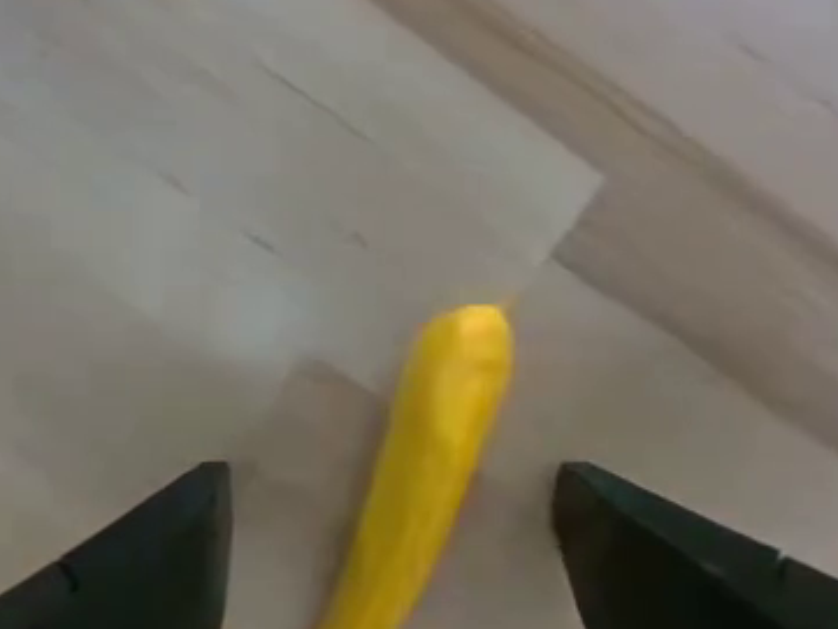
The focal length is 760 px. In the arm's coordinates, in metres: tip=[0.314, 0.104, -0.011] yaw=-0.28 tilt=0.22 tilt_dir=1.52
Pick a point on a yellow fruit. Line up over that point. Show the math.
Yellow fruit: pixel (453, 381)
Spot straight below the gripper: (418, 495)
Gap right in the picture ≈ 0.004 m
Gap up in the picture ≈ 0.019 m
Picture right, in the arm's axes = (cos(yaw), sin(yaw)) = (cos(-0.28), sin(-0.28)) = (0.961, -0.276)
Picture up, in the arm's axes = (-sin(yaw), cos(yaw)) = (0.276, 0.961)
Move = gap right × picture right + gap up × picture up = 0.004 × (0.961, -0.276) + 0.019 × (0.276, 0.961) = (0.009, 0.017) m
New position = tip + move = (0.314, 0.104) + (0.009, 0.017) = (0.323, 0.121) m
Distance to move = √(0.009² + 0.017²) = 0.019 m
Lined up to begin with (within 0.02 m)? 0.019 < 0.02, so yes
